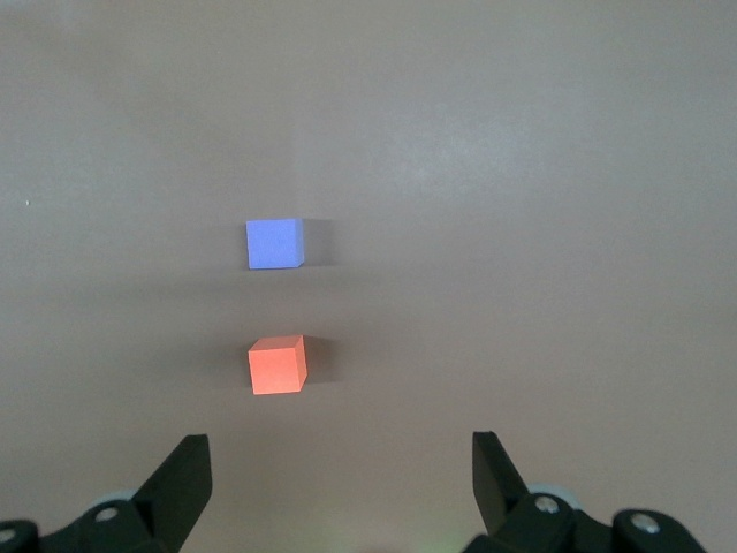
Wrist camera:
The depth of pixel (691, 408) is 25 inches.
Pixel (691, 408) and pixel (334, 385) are 20 inches apart.
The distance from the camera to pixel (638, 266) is 24 inches.
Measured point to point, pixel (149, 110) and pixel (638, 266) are 27 inches apart.
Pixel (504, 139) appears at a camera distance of 23 inches.
